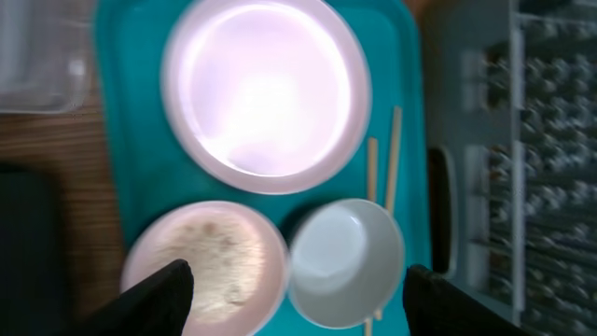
Which way is the rice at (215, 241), left or right of the gripper jaws?
Answer:
left
Teleop check — nudging the hand 6.2 cm forward, would it still be short of the rice?
Answer:
yes
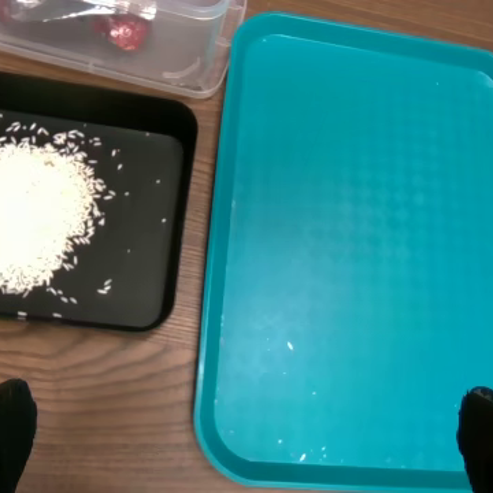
Which way is the black tray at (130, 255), left or right of the gripper jaws?
Answer:
left
Teleop check — nudging the hand 34 cm forward, would it still be short of the black tray?
Answer:
no
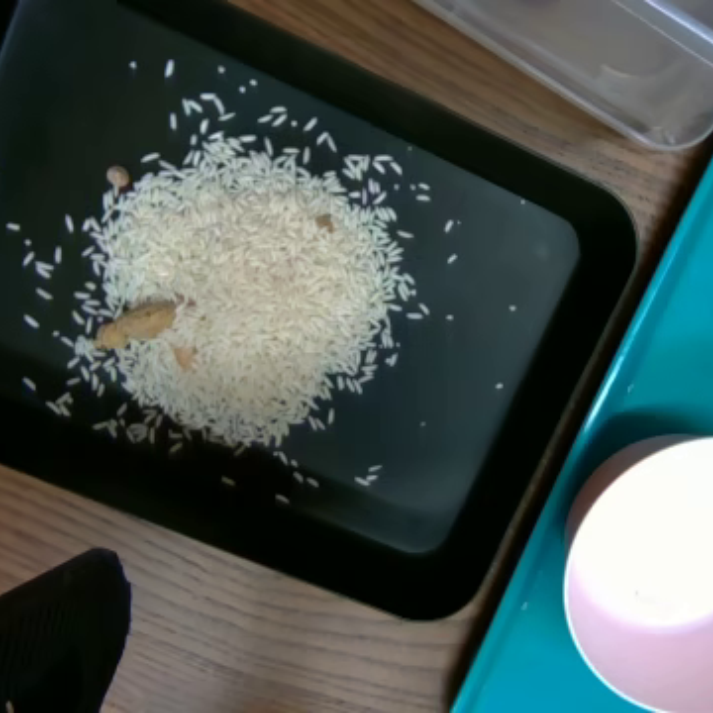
Which way is the black tray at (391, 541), left or right of the gripper jaws?
Answer:
left
Teleop check — nudging the hand 25 cm forward, would it still be short of the black tray?
Answer:
no
